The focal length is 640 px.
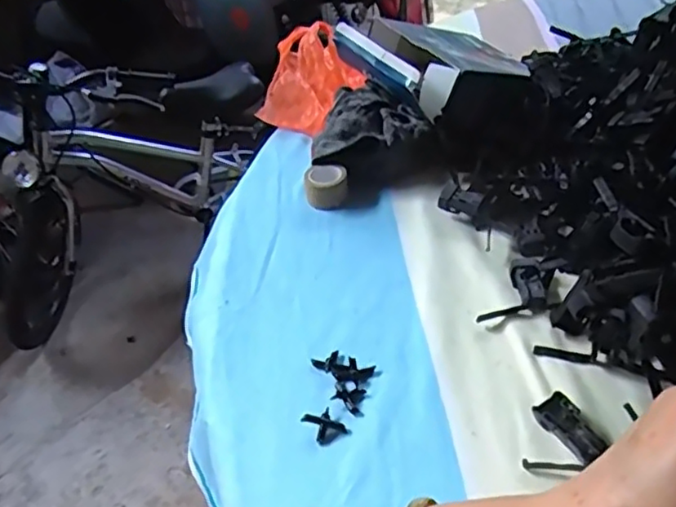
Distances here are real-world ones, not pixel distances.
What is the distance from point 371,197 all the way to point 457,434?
248mm

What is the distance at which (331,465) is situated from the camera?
1.231 feet

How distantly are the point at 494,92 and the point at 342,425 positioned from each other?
32.5 centimetres

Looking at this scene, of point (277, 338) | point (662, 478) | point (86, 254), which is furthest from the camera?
point (86, 254)

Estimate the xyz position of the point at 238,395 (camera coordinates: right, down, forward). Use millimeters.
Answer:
(-65, 93, 420)

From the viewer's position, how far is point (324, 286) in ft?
1.611

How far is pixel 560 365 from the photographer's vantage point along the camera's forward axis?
40.7cm

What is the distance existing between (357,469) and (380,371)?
0.071 metres

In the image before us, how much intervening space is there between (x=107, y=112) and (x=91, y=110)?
0.232 ft

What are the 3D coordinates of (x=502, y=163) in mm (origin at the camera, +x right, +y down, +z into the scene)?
(142, -78, 555)

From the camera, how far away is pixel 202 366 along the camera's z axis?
455 mm

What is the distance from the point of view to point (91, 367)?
5.516ft

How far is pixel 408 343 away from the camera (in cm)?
43.7

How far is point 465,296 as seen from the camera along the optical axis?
1.520 ft

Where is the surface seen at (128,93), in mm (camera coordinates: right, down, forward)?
(-415, -318, 1269)

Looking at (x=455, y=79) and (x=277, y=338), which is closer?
(x=277, y=338)

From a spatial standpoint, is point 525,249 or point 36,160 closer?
point 525,249

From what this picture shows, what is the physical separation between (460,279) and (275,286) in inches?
5.56

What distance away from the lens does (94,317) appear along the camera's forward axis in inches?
70.26

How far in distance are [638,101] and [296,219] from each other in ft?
1.038

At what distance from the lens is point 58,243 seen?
158.3 centimetres

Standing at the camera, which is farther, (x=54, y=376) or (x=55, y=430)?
(x=54, y=376)

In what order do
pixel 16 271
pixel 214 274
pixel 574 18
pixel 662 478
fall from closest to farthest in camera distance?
1. pixel 662 478
2. pixel 214 274
3. pixel 574 18
4. pixel 16 271
